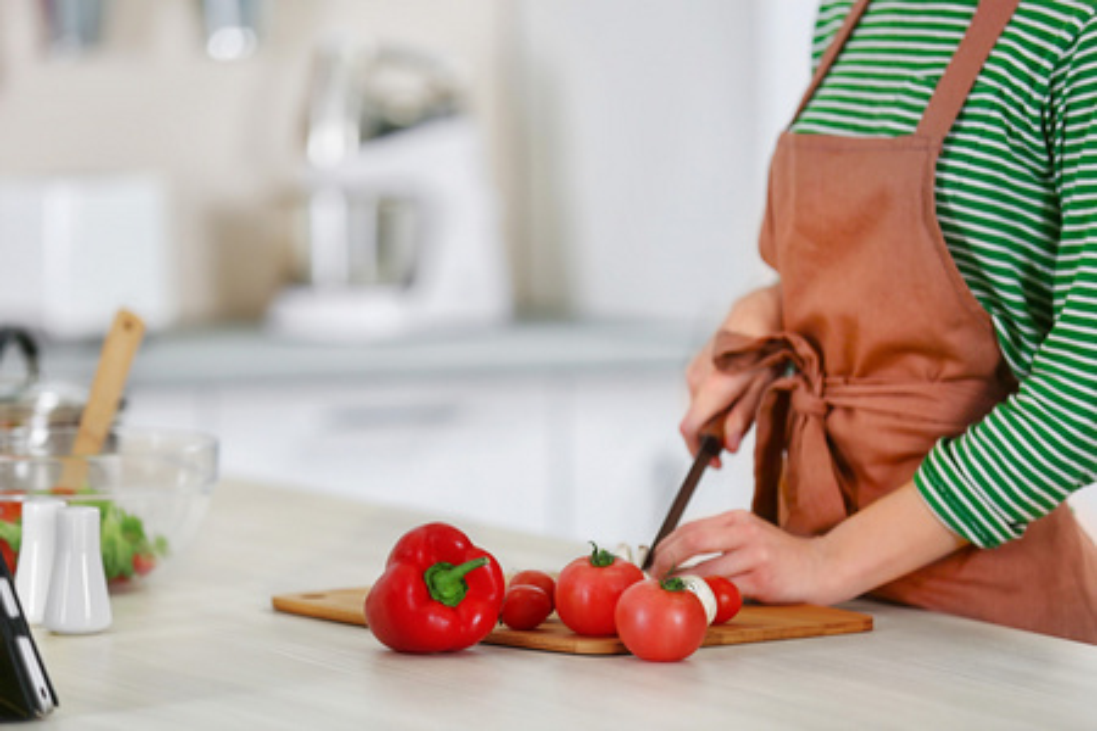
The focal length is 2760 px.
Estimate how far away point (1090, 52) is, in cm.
180.2
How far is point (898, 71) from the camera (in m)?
1.938
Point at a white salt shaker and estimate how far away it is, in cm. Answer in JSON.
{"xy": [79, 576], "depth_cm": 177.1}
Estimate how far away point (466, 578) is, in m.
1.701
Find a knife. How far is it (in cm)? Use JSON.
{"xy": [691, 481], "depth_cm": 188.9}
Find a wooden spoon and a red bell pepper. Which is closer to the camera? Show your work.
Wooden spoon: pixel (103, 393), depth ≈ 198.3 cm
Red bell pepper: pixel (435, 593), depth ≈ 168.7 cm
Comparison: 168.7 < 198.3
Closer to the camera: red bell pepper
